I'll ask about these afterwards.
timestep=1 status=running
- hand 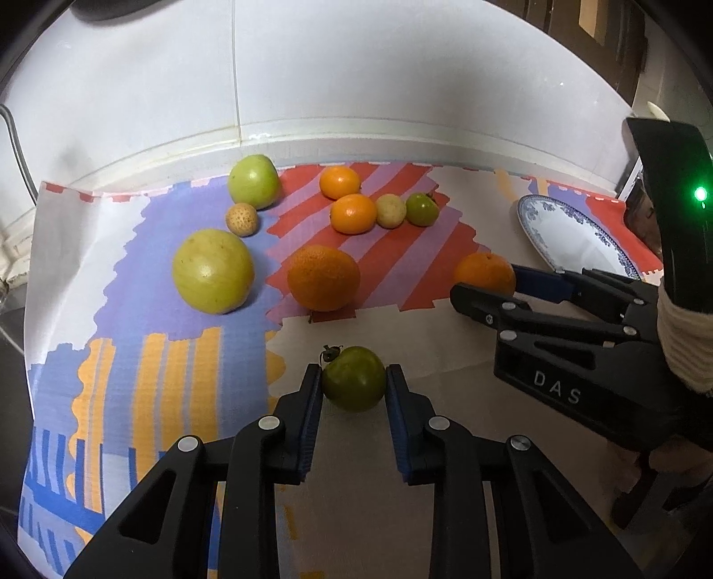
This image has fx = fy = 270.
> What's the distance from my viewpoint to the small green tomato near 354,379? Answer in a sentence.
Looking through the camera, the small green tomato near 354,379 is about 10.3 centimetres away.
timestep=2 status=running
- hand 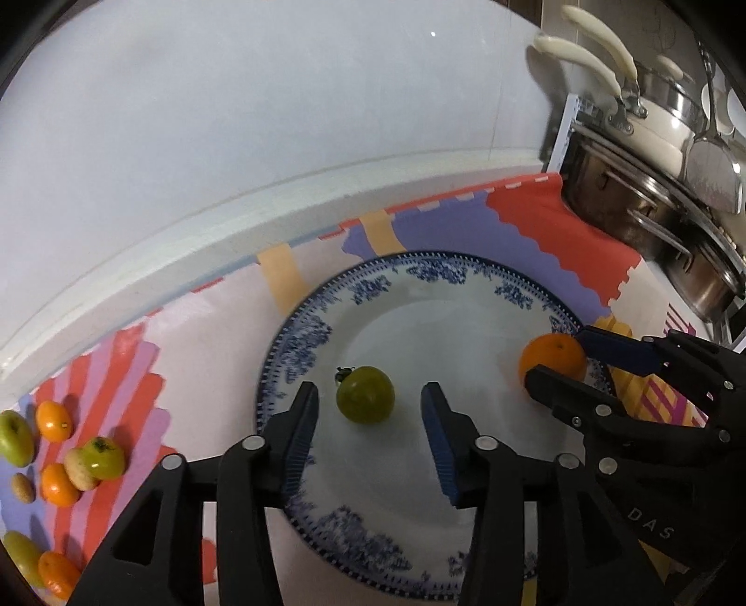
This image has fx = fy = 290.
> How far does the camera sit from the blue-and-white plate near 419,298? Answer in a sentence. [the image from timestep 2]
Relative to the camera, the blue-and-white plate near 419,298 sits at a depth of 18.5 centimetres.
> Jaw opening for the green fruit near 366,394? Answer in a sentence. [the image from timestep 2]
In reality, the green fruit near 366,394 is 2.7 centimetres wide.
